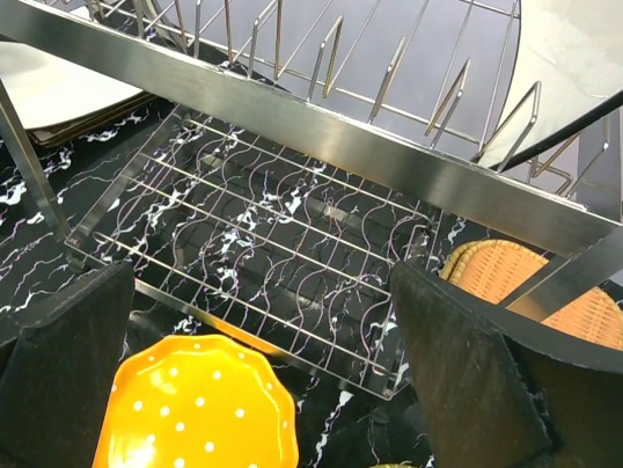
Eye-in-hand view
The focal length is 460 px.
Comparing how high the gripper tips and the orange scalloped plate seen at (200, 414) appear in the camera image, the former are higher.
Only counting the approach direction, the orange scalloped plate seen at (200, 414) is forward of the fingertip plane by 53 millimeters.
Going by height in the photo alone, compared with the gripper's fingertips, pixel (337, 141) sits higher.
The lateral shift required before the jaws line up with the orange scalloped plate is 62 millimeters left.
